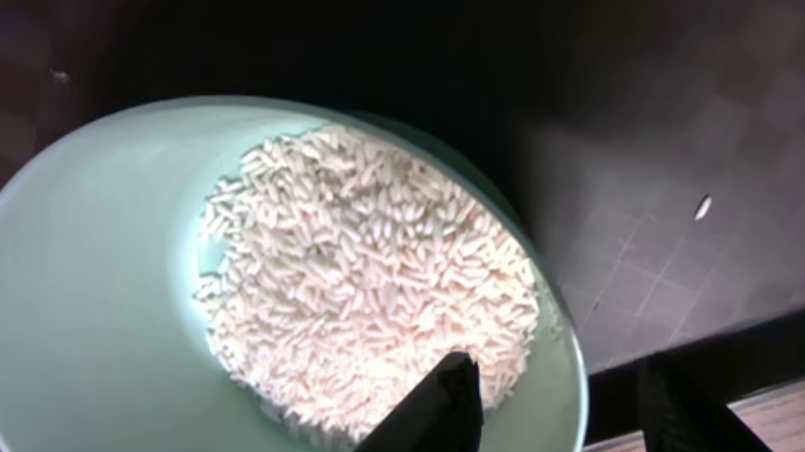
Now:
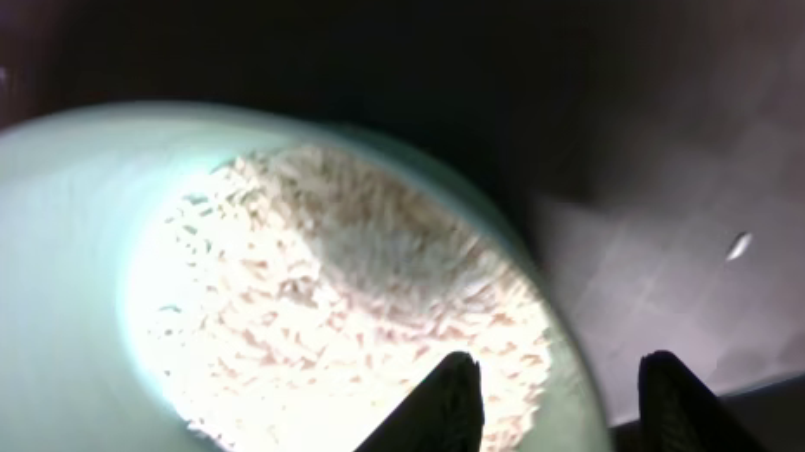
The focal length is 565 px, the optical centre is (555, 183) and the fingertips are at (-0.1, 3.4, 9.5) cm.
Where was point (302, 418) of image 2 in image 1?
[328, 364]
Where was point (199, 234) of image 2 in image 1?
[235, 209]
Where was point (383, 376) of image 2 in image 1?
[396, 323]
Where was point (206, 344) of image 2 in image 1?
[244, 304]
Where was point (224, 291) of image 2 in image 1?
[258, 257]
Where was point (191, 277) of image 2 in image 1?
[229, 246]
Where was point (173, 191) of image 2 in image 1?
[211, 173]
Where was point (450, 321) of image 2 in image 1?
[452, 275]
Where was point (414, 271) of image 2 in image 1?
[420, 234]
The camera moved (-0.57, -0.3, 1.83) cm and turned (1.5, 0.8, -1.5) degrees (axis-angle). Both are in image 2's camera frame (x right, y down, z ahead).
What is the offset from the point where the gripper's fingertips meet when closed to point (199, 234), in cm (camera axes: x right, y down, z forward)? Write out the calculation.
In image 1: (235, 209)
Lens distortion: small
With the camera's turn undone = (235, 209) rotated by (-1.5, -0.8, 1.5) degrees = (223, 216)
Disparity in x = 223 - 199 = 24 px
Pixels from centre = 223 - 555 = -332 px
Depth = (focal length * move right - pixels from centre * move ahead) / disparity = (565 * (-0.57) - (-332) * 1.83) / 24 = (-322.05 - (-607.56)) / 24 = 285.51 / 24 = 11.9 cm
Right of the camera = (x - centre x) * depth / focal length = (199 - 555) * 11.9 / 565 = -7.5 cm
Down from the camera = (y - centre y) * depth / focal length = (234 - 183) * 11.9 / 565 = 1.1 cm
Offset = (right, down, depth) - fingertips = (-7.5, 1.1, 11.9) - (-0.1, 3.4, 9.5) = (-7.4, -2.3, 2.4) cm
Between the fingers? no
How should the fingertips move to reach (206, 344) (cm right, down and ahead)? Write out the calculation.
In image 1: (244, 304)
Lens distortion: small
With the camera's turn undone = (244, 304) rotated by (-1.5, -0.8, 1.5) degrees = (228, 312)
Disparity in y = 312 - 344 = -32 px
Pixels from centre = 312 - 183 = 129 px
Depth = (focal length * move down - pixels from centre * move ahead) / disparity = (565 * (-0.3) - 129 * 1.83) / (-32) = (-169.5 - 236.07) / (-32) = -405.57 / (-32) = 12.7 cm
Right of the camera = (x - centre x) * depth / focal length = (206 - 555) * 12.7 / 565 = -7.8 cm
Down from the camera = (y - centre y) * depth / focal length = (344 - 183) * 12.7 / 565 = 3.6 cm
Offset = (right, down, depth) - fingertips = (-7.8, 3.6, 12.7) - (-0.1, 3.4, 9.5) = (-7.7, 0.2, 3.2) cm
Between the fingers? no
